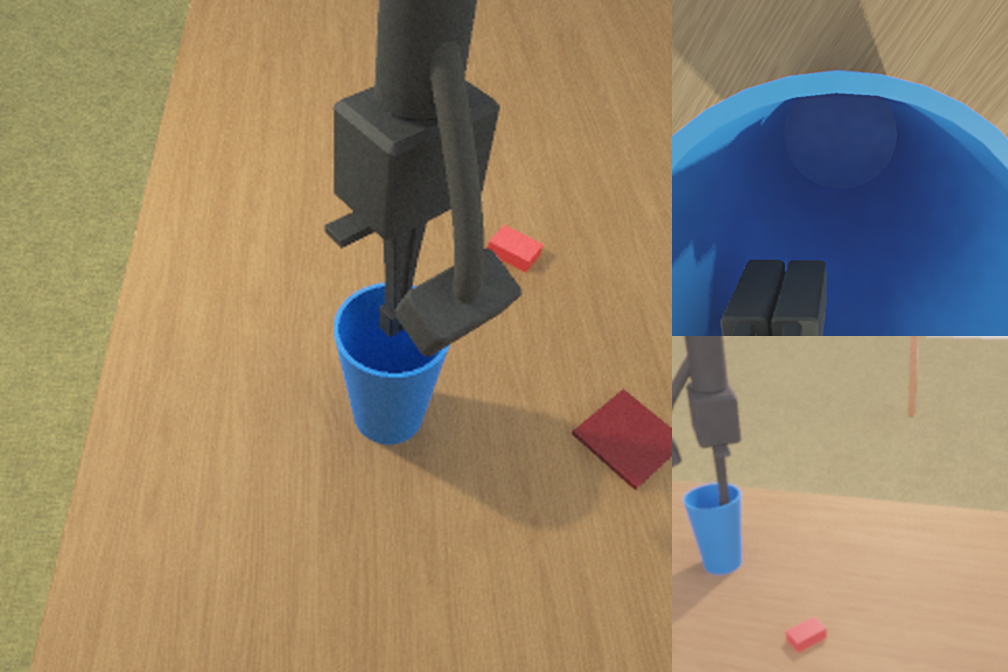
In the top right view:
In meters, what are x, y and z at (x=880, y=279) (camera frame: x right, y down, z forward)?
(0.012, 0.033, 0.120)

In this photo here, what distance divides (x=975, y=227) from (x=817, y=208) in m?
0.075

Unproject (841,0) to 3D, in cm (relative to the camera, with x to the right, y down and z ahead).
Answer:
(0.1, -6.2, 15.5)

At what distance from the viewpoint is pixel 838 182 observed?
0.174 meters

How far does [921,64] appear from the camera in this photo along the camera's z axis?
162mm

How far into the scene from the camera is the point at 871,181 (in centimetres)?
17.3

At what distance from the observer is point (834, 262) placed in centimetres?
13.1

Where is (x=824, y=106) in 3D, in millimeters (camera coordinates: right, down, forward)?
(-6, -24, 164)

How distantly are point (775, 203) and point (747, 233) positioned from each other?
0.026 metres

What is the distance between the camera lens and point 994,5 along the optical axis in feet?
0.508

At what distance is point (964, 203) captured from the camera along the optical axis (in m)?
0.101

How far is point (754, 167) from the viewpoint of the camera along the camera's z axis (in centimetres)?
13.0

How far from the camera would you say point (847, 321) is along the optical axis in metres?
0.108

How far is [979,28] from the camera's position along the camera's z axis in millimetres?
158
